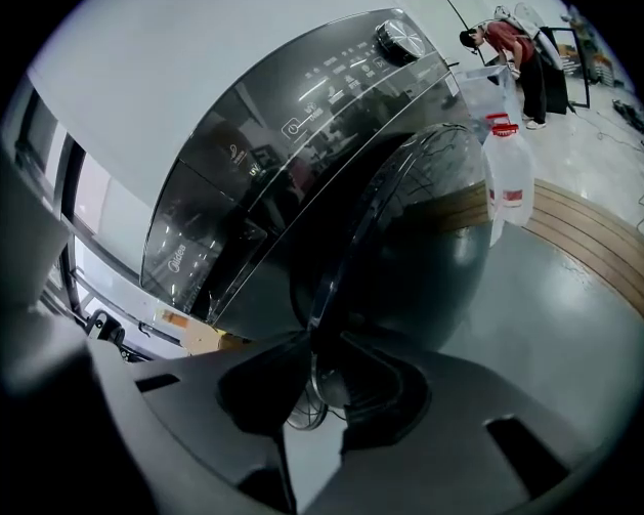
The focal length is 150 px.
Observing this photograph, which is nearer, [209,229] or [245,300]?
[209,229]

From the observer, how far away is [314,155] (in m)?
0.131

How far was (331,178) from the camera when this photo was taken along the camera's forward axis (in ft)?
0.479

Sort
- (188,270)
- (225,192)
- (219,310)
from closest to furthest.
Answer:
1. (225,192)
2. (188,270)
3. (219,310)

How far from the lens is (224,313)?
204mm

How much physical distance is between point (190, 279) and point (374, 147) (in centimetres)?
26.5

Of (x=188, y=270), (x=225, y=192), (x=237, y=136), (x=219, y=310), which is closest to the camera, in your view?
(x=237, y=136)

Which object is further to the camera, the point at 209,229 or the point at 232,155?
the point at 209,229

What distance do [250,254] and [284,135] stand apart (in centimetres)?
12.6

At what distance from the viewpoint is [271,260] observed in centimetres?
17.6

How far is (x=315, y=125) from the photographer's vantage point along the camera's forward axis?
0.117m

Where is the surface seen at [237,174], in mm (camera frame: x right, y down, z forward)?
(-78, -76, 122)

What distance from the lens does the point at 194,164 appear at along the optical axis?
105 millimetres

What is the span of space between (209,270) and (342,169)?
19.0cm

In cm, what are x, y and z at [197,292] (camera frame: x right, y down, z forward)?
(-17.0, 4.7, 17.5)

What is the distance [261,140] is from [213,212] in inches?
3.22

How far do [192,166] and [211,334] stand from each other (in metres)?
1.182

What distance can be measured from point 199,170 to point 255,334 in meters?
0.255

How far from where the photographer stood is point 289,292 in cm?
21.0

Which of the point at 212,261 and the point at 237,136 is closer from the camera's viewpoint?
the point at 237,136

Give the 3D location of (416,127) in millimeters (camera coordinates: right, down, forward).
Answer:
(114, -159, 137)

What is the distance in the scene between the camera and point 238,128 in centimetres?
10.2

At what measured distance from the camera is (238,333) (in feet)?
0.771
